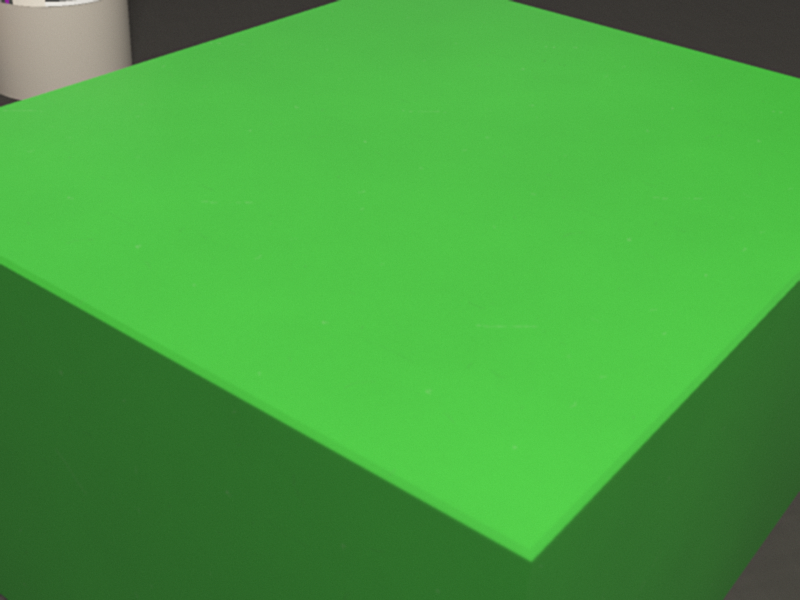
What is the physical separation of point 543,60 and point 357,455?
155 millimetres

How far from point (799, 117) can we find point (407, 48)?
3.63 inches

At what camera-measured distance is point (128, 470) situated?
0.575ft

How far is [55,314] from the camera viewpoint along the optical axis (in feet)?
0.557

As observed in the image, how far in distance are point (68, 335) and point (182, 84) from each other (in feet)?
0.289

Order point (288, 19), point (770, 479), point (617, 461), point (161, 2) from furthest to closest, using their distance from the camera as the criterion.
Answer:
point (161, 2) → point (288, 19) → point (770, 479) → point (617, 461)

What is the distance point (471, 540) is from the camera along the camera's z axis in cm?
13.0

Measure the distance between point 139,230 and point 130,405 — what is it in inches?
1.29

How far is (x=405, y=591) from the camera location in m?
0.143

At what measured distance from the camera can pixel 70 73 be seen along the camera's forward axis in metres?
0.448

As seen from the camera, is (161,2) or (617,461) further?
(161,2)

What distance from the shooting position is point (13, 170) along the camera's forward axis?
7.89 inches

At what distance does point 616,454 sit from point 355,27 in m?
0.169

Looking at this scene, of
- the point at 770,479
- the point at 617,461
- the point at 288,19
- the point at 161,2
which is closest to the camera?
the point at 617,461

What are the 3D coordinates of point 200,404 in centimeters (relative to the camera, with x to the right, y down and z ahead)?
(-2.8, 1.5, 15.5)

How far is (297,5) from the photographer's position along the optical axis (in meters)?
0.581

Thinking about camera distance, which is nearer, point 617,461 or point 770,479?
point 617,461

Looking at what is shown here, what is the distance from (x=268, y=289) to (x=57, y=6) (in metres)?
0.307

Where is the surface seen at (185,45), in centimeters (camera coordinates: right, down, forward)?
(-10.1, -12.0, 52.0)

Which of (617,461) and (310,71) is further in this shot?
(310,71)

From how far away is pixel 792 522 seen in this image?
0.263 metres

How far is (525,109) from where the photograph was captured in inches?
9.42

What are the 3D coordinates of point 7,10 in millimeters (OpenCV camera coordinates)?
(-154, -114, 434)
